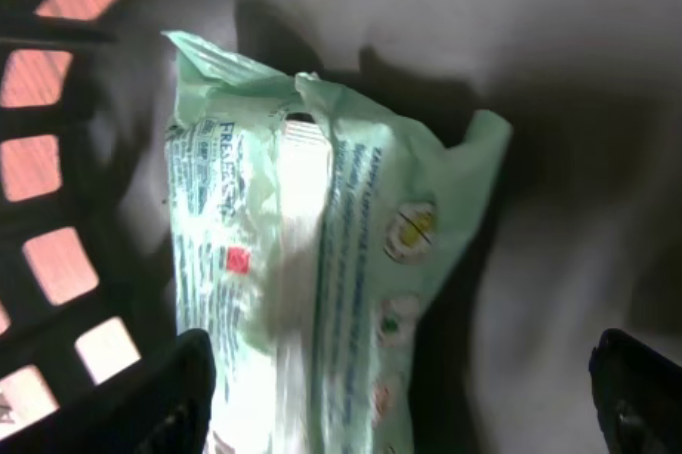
> Shift the hand to face the green packet: how much over and up or down? Use metres. Roughly is fine.
left 0.01 / up 0.03
> Estimate how far from the lens the green packet is. Use metres. Roughly is fine.
0.08
